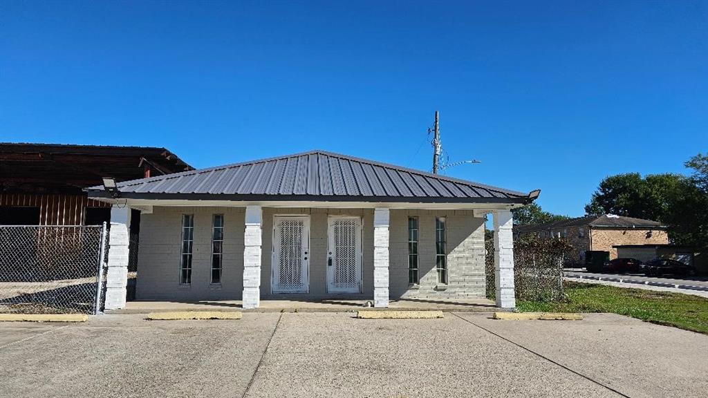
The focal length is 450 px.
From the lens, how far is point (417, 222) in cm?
1241

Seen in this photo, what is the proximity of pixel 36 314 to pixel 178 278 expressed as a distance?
3149 millimetres

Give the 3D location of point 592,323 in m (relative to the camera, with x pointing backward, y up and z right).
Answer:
(-9.41, -2.60, 5.00)

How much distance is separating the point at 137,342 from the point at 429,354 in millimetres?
4475

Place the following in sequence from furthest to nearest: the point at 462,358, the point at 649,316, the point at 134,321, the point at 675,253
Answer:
the point at 675,253 → the point at 649,316 → the point at 134,321 → the point at 462,358

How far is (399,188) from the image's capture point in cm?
1077

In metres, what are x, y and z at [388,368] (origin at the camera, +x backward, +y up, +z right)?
(-5.68, -2.15, 0.44)

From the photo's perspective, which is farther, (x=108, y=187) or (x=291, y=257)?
(x=291, y=257)

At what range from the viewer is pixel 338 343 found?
7086 millimetres

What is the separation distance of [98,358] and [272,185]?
5.38 meters

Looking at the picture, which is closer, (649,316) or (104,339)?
(104,339)

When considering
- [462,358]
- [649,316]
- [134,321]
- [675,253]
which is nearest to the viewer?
[462,358]

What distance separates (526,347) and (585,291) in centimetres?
1271

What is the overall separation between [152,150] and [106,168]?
2.71 meters

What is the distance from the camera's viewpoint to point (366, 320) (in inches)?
363

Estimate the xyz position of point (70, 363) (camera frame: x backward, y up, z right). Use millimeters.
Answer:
(-5773, -2110, -3639)

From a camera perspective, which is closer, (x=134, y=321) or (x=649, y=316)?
(x=134, y=321)

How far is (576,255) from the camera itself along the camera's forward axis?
45.6 m

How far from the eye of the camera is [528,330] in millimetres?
8367

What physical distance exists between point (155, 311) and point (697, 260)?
39658mm

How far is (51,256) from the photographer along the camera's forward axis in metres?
17.2

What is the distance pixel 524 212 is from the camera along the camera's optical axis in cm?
7912

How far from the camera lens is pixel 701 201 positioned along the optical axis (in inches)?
1337
